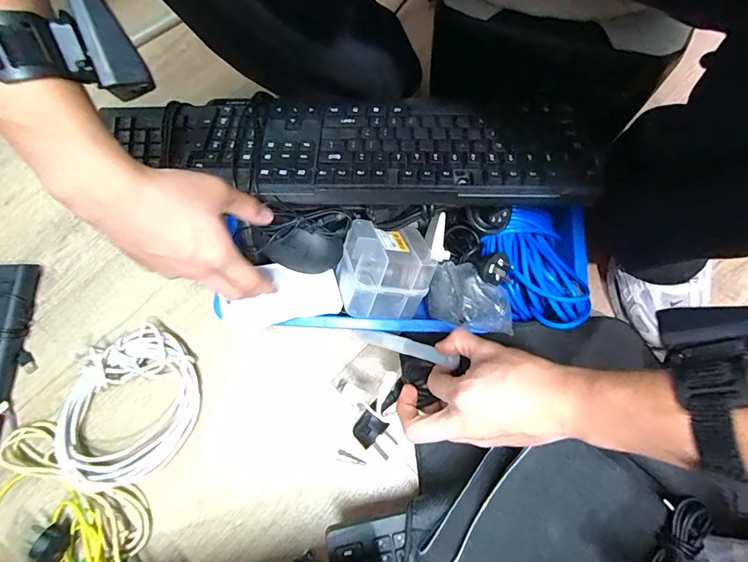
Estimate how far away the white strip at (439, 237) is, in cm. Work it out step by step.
Edge pixels: (436, 215), (442, 261)
True size ≈ 5.5 cm
Apparent size = √((442 − 436)² + (261 − 215)²) = 46 px
Focal length ≈ 400 px
Depth = focal length × true size ÷ apparent size = 400 × 5.5 ÷ 46 = 47.8 cm
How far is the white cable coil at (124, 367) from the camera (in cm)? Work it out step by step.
Edge pixels: (128, 332), (127, 483)
True size ≈ 19.1 cm
Apparent size = √((128 − 127)² + (483 − 332)²) = 151 px
Depth = focal length × true size ÷ apparent size = 400 × 19.1 ÷ 151 = 50.6 cm
